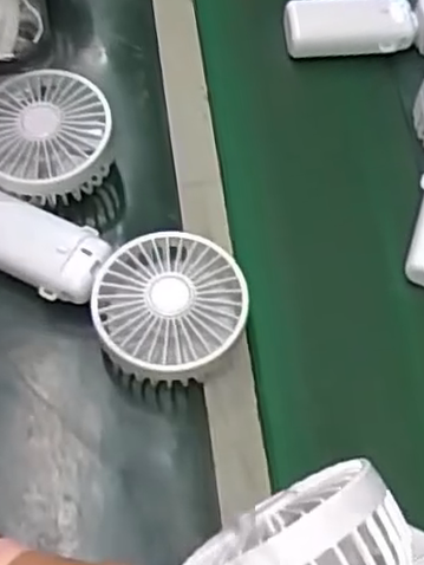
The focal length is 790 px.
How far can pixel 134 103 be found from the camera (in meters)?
0.54

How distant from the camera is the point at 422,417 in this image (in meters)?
0.52

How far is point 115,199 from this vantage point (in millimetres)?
527

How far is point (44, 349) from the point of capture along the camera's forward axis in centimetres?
45.7

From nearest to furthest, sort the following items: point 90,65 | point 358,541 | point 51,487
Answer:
point 358,541, point 51,487, point 90,65

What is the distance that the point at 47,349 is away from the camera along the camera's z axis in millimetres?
457

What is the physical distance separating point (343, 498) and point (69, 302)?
234 mm

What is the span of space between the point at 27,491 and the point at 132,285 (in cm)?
12.8

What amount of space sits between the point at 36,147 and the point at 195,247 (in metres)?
0.12

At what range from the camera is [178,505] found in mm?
423

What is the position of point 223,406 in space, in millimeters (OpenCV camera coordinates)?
(7, 74, 473)

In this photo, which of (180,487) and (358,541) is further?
(180,487)

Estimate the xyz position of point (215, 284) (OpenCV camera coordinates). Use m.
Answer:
(0.002, 0.001, 0.451)

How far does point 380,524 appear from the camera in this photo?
0.949ft

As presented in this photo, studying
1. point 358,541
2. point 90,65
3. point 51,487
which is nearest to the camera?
point 358,541

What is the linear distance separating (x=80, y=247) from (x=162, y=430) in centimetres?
11.8

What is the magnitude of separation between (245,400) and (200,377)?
0.03 metres

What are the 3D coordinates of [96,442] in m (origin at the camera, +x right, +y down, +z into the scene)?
(-0.065, 0.090, 0.441)

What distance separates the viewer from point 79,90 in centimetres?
50.4

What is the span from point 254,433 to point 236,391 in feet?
0.09

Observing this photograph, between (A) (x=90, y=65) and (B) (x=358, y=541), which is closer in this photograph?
(B) (x=358, y=541)

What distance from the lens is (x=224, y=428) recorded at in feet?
1.56
